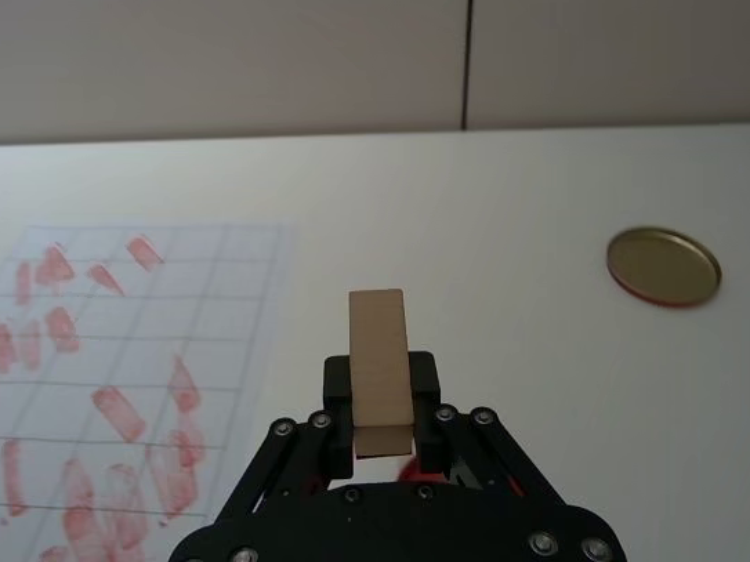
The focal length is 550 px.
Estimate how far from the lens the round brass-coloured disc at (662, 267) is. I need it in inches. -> 13.5 inches
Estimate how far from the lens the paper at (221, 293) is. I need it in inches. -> 13.9 inches
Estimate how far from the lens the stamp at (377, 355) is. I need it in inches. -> 6.3 inches
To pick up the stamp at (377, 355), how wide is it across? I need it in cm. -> 1.7 centimeters
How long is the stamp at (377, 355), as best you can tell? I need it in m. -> 0.048 meters
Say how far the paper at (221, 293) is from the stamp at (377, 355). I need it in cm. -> 21.7 centimeters
